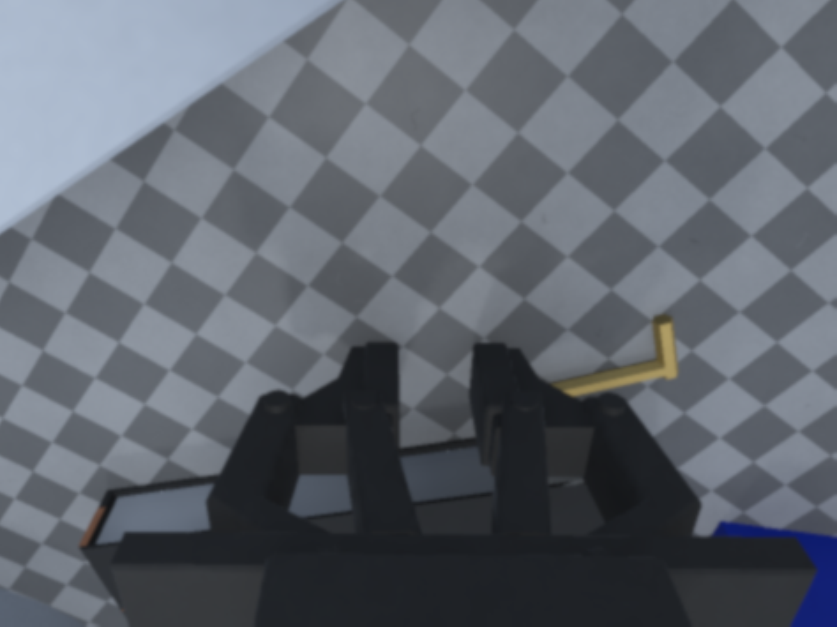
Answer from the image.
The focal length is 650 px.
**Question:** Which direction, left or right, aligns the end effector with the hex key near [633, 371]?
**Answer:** right

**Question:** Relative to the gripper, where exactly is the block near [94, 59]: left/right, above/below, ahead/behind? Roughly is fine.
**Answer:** left by 3 centimetres, up by 7 centimetres, back by 5 centimetres

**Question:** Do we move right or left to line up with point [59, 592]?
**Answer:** left

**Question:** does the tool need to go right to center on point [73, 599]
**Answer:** no

